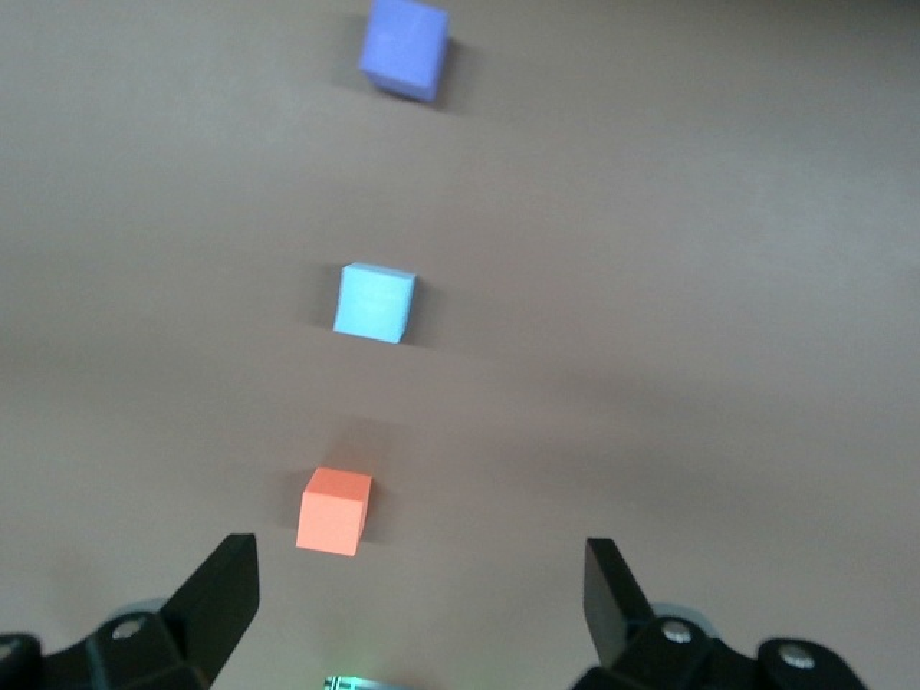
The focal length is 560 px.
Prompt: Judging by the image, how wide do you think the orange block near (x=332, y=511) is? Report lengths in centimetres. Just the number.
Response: 7

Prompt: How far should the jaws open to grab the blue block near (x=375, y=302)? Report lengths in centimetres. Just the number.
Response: 7

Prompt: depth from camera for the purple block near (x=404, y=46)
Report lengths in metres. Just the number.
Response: 0.46

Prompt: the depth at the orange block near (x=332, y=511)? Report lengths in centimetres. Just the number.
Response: 56

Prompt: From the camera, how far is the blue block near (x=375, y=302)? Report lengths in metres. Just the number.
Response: 0.51

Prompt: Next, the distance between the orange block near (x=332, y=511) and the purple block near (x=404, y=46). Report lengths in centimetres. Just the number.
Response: 43

